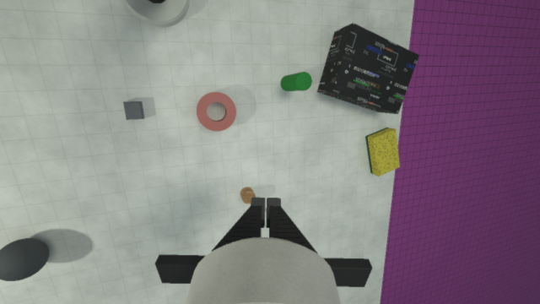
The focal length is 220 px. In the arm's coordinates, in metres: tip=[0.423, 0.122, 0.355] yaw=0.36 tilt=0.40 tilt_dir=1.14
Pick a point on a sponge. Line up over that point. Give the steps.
Sponge: at (382, 151)
Going straight down, the gripper lands at: (226, 138)
Offset right in the picture: about 0.329 m
Offset up in the picture: about -0.034 m
Picture right, in the arm's axes = (cos(yaw), sin(yaw)) = (cos(0.36), sin(0.36)) = (0.936, 0.352)
Picture up, in the arm's axes = (-sin(yaw), cos(yaw)) = (-0.352, 0.936)
Move = offset right * picture right + offset up * picture up = 0.329 * (0.936, 0.352) + (-0.034) * (-0.352, 0.936) = (0.320, 0.084) m
New position = tip + move = (0.423, 0.122) + (0.320, 0.084) = (0.743, 0.206) m
Distance to move = sqrt(0.320^2 + 0.084^2) = 0.331 m
Already lined up (within 0.02 m)? 0.331 >= 0.02, so no
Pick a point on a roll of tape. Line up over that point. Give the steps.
Roll of tape: at (224, 120)
Going straight down, the gripper lands at: (226, 138)
Offset right in the picture: about -0.003 m
Offset up in the picture: about 0.034 m
Picture right, in the arm's axes = (cos(yaw), sin(yaw)) = (cos(0.36), sin(0.36)) = (0.936, 0.352)
Picture up, in the arm's axes = (-sin(yaw), cos(yaw)) = (-0.352, 0.936)
Move = offset right * picture right + offset up * picture up = -0.003 * (0.936, 0.352) + 0.034 * (-0.352, 0.936) = (-0.015, 0.031) m
New position = tip + move = (0.423, 0.122) + (-0.015, 0.031) = (0.408, 0.153) m
Distance to move = sqrt((-0.015)^2 + 0.031^2) = 0.034 m
Already lined up (within 0.02 m)? 0.034 >= 0.02, so no
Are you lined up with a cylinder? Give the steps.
Cylinder: at (247, 194)
Going straight down, the gripper lands at: (226, 138)
Offset right in the picture: about 0.035 m
Offset up in the picture: about -0.103 m
Picture right, in the arm's axes = (cos(yaw), sin(yaw)) = (cos(0.36), sin(0.36)) = (0.936, 0.352)
Picture up, in the arm's axes = (-sin(yaw), cos(yaw)) = (-0.352, 0.936)
Move = offset right * picture right + offset up * picture up = 0.035 * (0.936, 0.352) + (-0.103) * (-0.352, 0.936) = (0.069, -0.084) m
New position = tip + move = (0.423, 0.122) + (0.069, -0.084) = (0.492, 0.038) m
Distance to move = sqrt(0.069^2 + (-0.084)^2) = 0.109 m
Lined up (within 0.02 m)? 0.109 >= 0.02, so no
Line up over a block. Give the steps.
Block: at (133, 110)
Going straight down, the gripper lands at: (226, 138)
Offset right in the picture: about -0.138 m
Offset up in the picture: about 0.050 m
Picture right, in the arm's axes = (cos(yaw), sin(yaw)) = (cos(0.36), sin(0.36)) = (0.936, 0.352)
Picture up, in the arm's axes = (-sin(yaw), cos(yaw)) = (-0.352, 0.936)
Move = offset right * picture right + offset up * picture up = -0.138 * (0.936, 0.352) + 0.050 * (-0.352, 0.936) = (-0.147, -0.002) m
New position = tip + move = (0.423, 0.122) + (-0.147, -0.002) = (0.276, 0.120) m
Distance to move = sqrt((-0.147)^2 + (-0.002)^2) = 0.147 m
Already lined up (within 0.02 m)? 0.147 >= 0.02, so no
